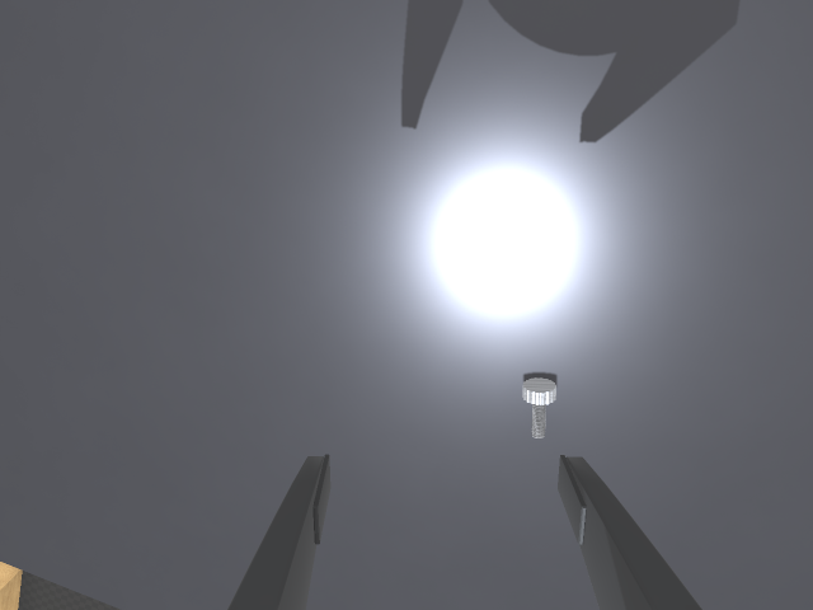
The along-axis distance from the fingertips to the bolt works out to 7.1 inches.
The Euclidean distance from the gripper fingertips to the point at column 529, row 264 is 8.1 inches.
Moving straight along its axis, the tool tip reaches the level of the point at column 687, row 36 after 7.0 inches.
